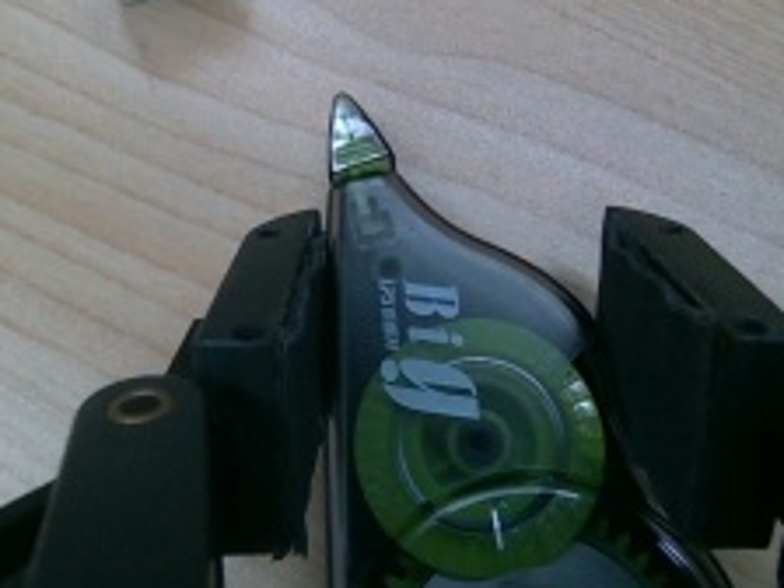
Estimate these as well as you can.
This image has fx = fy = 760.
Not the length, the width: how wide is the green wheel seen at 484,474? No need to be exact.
Around 1 inch
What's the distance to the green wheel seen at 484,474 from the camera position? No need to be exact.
Around 3 inches
